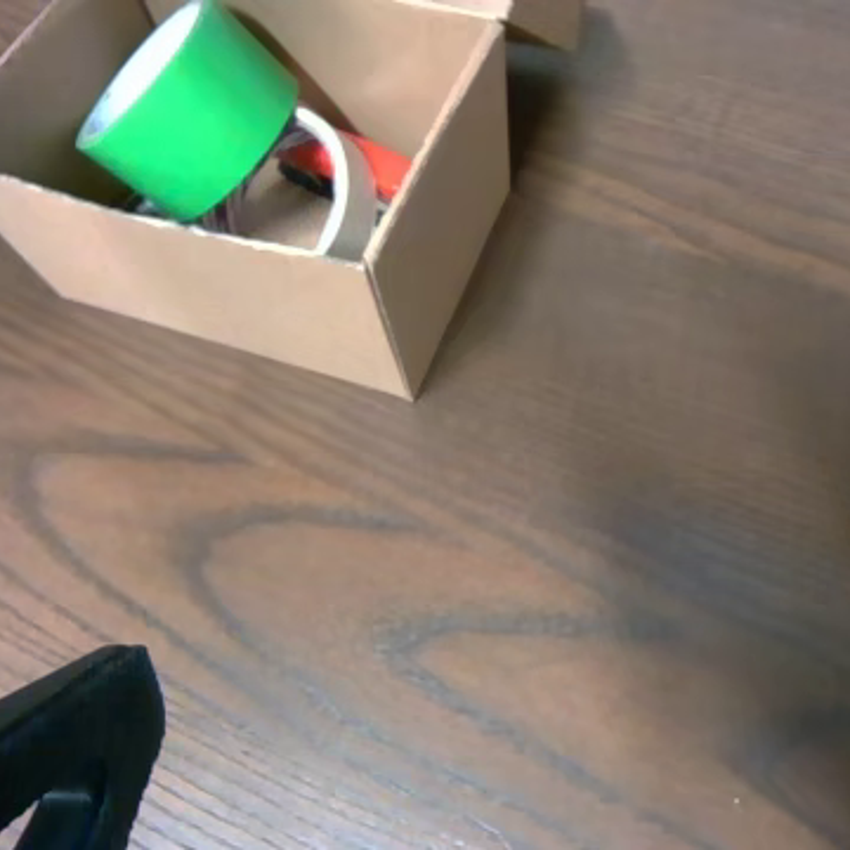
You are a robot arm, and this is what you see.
Carrying the green tape roll seen at (185, 121) to the box seen at (395, 60) means a horizontal move to the right in the frame.
Gripper direction (vertical, image) to get closer to the box seen at (395, 60): up.
